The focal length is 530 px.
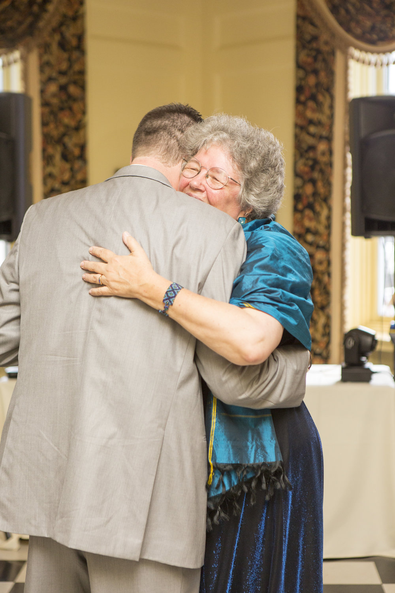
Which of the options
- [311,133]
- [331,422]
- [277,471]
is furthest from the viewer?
[311,133]

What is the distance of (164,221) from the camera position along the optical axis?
3.50 ft

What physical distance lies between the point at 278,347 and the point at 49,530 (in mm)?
600

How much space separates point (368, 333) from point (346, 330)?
1.85 m

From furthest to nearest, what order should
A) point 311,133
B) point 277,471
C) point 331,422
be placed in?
point 311,133, point 331,422, point 277,471

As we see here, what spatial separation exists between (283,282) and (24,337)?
549 mm

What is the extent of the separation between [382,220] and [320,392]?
1028mm

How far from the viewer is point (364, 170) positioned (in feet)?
9.27

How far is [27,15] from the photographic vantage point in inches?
161

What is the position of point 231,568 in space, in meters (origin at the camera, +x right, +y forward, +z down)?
(0.08, 1.23, 0.63)

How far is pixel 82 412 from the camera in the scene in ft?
3.30

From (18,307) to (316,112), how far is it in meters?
3.59

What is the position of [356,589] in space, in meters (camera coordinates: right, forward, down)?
(0.65, 2.20, 1.21)

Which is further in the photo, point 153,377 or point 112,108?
point 112,108

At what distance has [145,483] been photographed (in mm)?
1005

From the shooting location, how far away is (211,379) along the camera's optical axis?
108cm

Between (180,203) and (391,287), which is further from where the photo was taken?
(391,287)

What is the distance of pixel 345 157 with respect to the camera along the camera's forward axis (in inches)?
165

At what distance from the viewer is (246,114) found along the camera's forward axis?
450cm

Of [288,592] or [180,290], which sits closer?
[180,290]

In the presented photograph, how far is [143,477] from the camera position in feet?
3.30

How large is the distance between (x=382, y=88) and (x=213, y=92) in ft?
4.58

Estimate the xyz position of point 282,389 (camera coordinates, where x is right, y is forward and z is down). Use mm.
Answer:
(181, 1142, 200)
